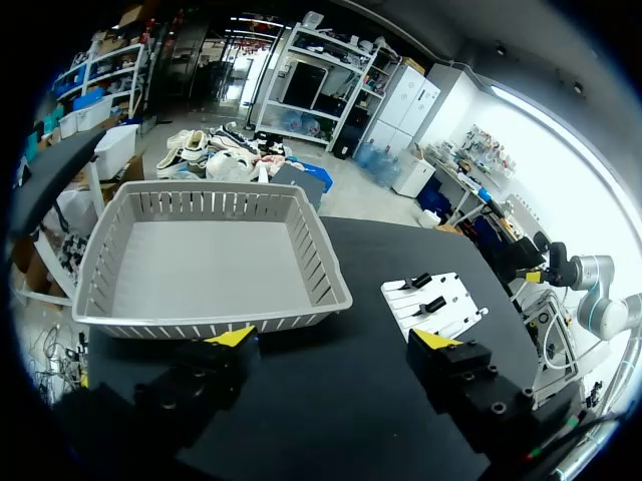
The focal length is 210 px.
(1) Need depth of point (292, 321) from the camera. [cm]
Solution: 22.5
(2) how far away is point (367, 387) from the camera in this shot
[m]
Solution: 0.251
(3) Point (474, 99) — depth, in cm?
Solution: 248.8
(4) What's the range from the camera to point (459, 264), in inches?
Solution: 24.1
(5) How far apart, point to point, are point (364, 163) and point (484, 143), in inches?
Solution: 84.3
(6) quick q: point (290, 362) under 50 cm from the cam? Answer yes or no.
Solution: Yes
